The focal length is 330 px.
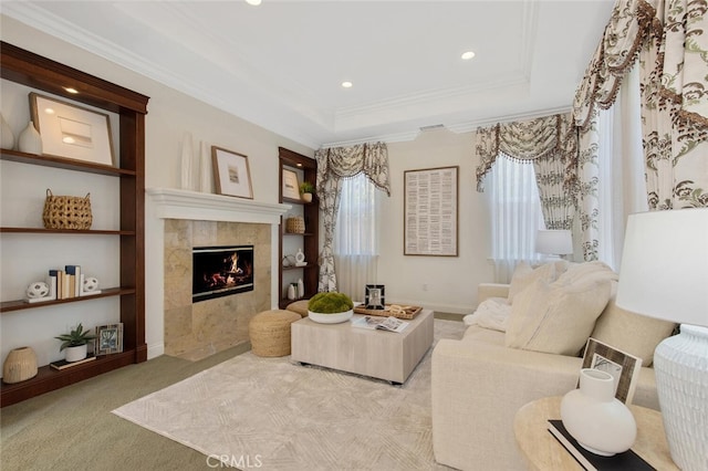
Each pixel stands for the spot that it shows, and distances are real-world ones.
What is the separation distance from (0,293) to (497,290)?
13.2 feet

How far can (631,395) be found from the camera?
1.06 meters

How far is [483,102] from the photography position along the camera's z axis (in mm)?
3922

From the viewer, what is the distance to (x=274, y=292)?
442cm

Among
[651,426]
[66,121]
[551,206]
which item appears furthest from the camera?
[551,206]

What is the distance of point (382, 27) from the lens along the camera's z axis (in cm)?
279

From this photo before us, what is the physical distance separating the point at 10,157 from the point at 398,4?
293 cm

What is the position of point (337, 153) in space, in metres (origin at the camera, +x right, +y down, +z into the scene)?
(-0.26, -1.33, 5.27)

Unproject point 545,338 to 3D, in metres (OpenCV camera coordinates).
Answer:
(0.88, 0.48, 1.50)

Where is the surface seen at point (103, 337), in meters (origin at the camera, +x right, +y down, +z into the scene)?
(-2.05, 0.84, 2.66)

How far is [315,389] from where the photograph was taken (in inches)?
91.0

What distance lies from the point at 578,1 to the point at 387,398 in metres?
2.93

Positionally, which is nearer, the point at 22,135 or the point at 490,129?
the point at 22,135

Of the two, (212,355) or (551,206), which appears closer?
(212,355)

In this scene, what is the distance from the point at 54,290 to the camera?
7.70 feet

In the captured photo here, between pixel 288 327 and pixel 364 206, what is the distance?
8.99ft

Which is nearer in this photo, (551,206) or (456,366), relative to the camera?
(456,366)

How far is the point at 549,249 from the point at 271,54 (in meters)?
3.51

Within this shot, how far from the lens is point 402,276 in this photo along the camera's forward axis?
5.02 m

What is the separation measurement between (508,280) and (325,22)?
3.66m

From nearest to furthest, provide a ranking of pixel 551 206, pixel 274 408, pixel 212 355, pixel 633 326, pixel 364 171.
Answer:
pixel 633 326
pixel 274 408
pixel 212 355
pixel 551 206
pixel 364 171

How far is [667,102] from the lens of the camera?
4.69ft

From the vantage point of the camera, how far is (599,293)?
4.79 ft
